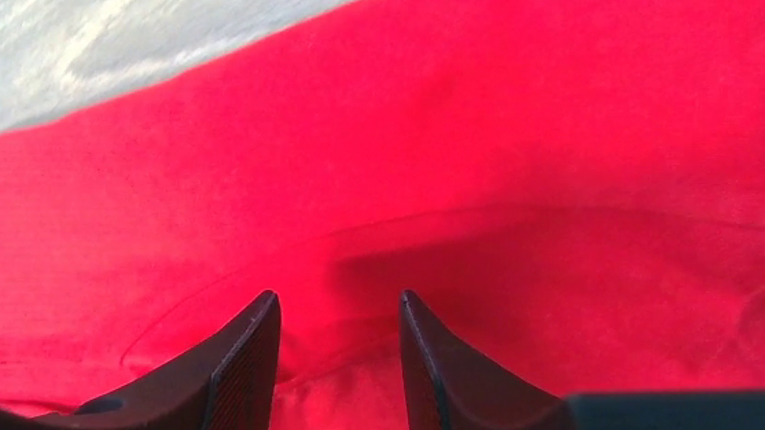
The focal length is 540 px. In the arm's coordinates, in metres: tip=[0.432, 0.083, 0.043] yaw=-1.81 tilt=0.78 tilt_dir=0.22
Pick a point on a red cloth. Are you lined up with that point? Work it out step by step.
Red cloth: at (539, 136)
Spot straight below the gripper: (365, 283)
Offset right in the image ≈ 0.049 m
Offset up in the image ≈ 0.045 m
Image right, in the arm's axes = (cos(yaw), sin(yaw)) = (cos(-1.81), sin(-1.81)) = (-0.237, -0.972)
Image up, in the arm's axes = (-sin(yaw), cos(yaw)) = (0.972, -0.237)
Move = offset right × image right + offset up × image up = 0.049 × (-0.237, -0.972) + 0.045 × (0.972, -0.237) = (0.032, -0.058) m
Target = tip + move = (0.432, 0.083) + (0.032, -0.058) = (0.464, 0.025) m
Distance to move = √(0.032² + (-0.058)²) = 0.066 m
Lined up (within 0.02 m)? 0.066 ≥ 0.02, so no
